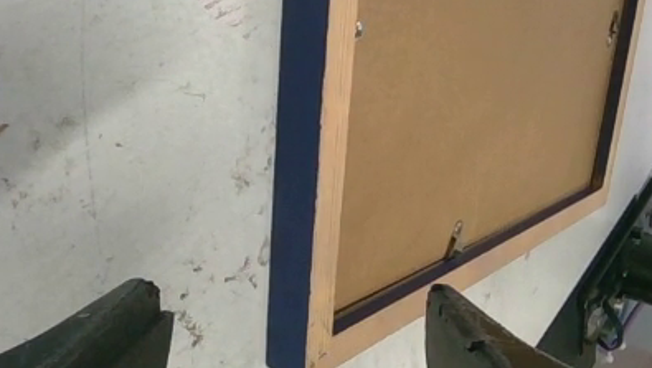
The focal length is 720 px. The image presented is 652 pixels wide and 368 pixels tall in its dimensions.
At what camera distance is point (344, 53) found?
0.235 metres

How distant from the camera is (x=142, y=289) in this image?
0.437ft

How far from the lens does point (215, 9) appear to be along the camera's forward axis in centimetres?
21.0

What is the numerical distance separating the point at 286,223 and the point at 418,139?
8.5cm

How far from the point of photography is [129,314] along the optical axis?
120 millimetres

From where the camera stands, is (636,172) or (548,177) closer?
(548,177)

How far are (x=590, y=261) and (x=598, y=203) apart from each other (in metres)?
0.097

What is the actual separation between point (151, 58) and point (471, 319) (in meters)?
0.121

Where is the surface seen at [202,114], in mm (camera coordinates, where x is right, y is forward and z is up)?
(-37, 215, 21)

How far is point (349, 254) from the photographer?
0.917 feet

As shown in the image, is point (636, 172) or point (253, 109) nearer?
point (253, 109)

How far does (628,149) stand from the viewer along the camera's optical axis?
1.963 feet

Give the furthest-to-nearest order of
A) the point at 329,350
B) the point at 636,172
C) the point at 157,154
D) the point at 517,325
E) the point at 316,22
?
the point at 636,172
the point at 517,325
the point at 329,350
the point at 316,22
the point at 157,154

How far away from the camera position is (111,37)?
0.185 metres

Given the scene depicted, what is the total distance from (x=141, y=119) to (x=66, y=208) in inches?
1.26

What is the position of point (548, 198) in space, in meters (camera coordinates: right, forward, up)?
(0.141, 0.455, -0.010)

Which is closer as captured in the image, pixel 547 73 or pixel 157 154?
pixel 157 154

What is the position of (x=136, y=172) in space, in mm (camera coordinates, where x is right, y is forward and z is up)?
(-53, 200, 3)

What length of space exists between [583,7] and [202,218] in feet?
0.994

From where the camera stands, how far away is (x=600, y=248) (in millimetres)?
598

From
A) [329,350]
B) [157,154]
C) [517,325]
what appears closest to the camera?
[157,154]

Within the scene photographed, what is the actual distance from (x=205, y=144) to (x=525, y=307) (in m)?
0.333

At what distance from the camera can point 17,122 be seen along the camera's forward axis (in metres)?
0.169
